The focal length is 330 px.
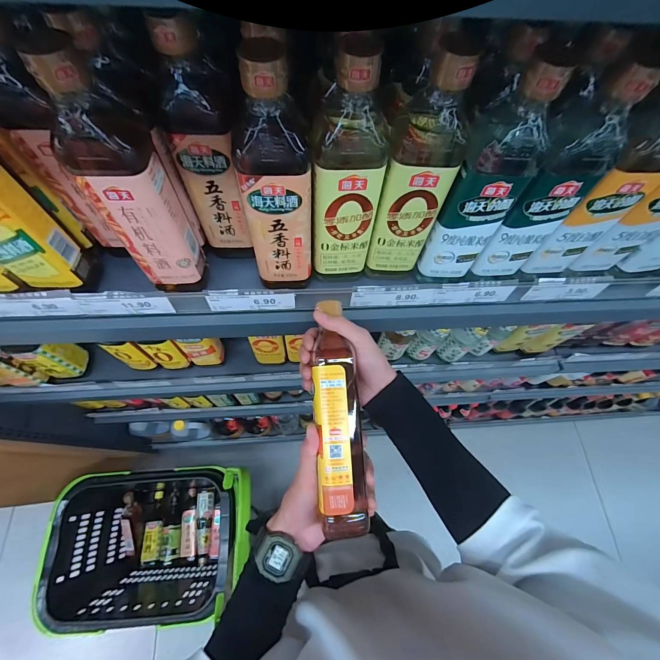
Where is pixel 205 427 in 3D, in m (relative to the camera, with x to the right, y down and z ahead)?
(-0.448, 0.351, 1.175)

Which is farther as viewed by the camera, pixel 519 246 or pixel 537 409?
pixel 537 409

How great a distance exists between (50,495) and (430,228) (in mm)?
1305

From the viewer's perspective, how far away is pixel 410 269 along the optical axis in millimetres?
403

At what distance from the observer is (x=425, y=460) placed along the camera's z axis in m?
0.380

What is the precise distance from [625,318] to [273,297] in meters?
0.652

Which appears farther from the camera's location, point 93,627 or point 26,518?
point 26,518

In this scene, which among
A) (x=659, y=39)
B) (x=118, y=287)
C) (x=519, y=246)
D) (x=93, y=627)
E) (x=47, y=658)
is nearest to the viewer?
(x=659, y=39)

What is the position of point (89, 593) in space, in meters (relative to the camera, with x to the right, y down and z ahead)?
(-0.719, 0.790, 0.974)

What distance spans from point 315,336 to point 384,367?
0.085m

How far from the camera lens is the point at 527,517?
329 mm

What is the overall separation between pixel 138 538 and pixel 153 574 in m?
0.131

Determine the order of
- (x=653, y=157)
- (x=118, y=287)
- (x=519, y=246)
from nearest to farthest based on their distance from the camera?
(x=653, y=157) < (x=519, y=246) < (x=118, y=287)

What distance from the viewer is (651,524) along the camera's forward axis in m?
1.417

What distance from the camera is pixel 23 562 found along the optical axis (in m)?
1.245

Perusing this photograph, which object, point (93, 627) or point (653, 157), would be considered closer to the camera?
point (653, 157)

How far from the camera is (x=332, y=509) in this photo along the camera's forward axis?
32.1 centimetres

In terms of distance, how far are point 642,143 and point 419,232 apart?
0.614 ft

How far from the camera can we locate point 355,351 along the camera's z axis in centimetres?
35.7

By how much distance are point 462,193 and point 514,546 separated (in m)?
0.342

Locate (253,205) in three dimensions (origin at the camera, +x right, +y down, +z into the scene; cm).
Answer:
(-6.7, -11.0, 28.7)

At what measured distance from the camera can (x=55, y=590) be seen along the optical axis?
0.893m

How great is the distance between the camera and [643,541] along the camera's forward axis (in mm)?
1447
